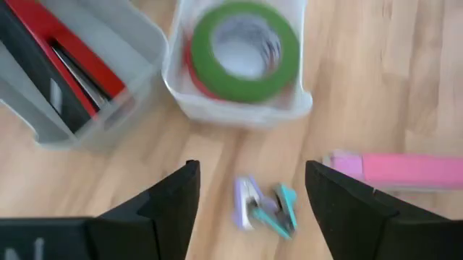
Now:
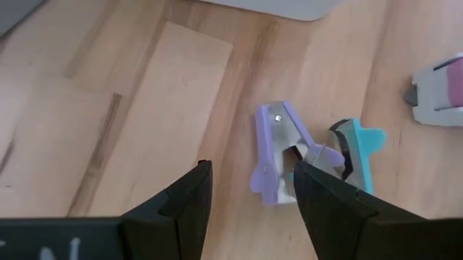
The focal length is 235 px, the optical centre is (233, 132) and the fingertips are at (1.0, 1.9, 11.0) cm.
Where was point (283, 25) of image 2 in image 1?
[249, 133]
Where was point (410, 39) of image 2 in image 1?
[323, 136]
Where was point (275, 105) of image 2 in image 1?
[244, 176]
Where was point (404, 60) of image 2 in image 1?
[318, 148]
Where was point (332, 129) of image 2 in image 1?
[272, 189]
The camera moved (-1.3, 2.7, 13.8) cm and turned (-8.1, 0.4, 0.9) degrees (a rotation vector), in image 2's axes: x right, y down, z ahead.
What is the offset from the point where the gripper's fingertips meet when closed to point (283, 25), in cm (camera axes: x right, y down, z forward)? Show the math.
In image 1: (249, 133)
Lens distortion: small
Without the rotation = (249, 133) rotated by (8.1, -0.4, -0.9) degrees = (247, 99)
Parallax in y = 99 − 25 = 74 px
Pixels from centre = 99 − 132 = -33 px
Depth = (focal length × move down − pixels from centre × move ahead) / parallax = (235 × 2.7 − (-33) × 13.8) / 74 = (634.5 − (-455.4)) / 74 = 1089.9 / 74 = 14.7 cm
Right of the camera = (x − centre x) × depth / focal length = (283 − 233) × 14.7 / 235 = 3.1 cm
Down from the camera = (y − centre y) × depth / focal length = (25 − 132) × 14.7 / 235 = -6.7 cm
From the fingertips = (right, down, depth) − fingertips = (3.1, -6.7, 14.7) − (1.0, 1.9, 11.0) = (2.1, -8.6, 3.7) cm
Between the fingers? no
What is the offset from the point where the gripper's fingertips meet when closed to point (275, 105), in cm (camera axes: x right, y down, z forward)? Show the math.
In image 1: (244, 176)
Lens distortion: small
Without the rotation = (244, 176) rotated by (8.1, -0.4, -0.9) degrees = (243, 142)
Parallax in y = 142 − 105 = 37 px
Pixels from centre = 142 − 132 = 10 px
Depth = (focal length × move down − pixels from centre × move ahead) / parallax = (235 × 2.7 − 10 × 13.8) / 37 = (634.5 − 138) / 37 = 496.5 / 37 = 13.4 cm
Right of the camera = (x − centre x) × depth / focal length = (275 − 233) × 13.4 / 235 = 2.4 cm
Down from the camera = (y − centre y) × depth / focal length = (105 − 132) × 13.4 / 235 = -1.5 cm
From the fingertips = (right, down, depth) − fingertips = (2.4, -1.5, 13.4) − (1.0, 1.9, 11.0) = (1.4, -3.4, 2.4) cm
Between the fingers? no
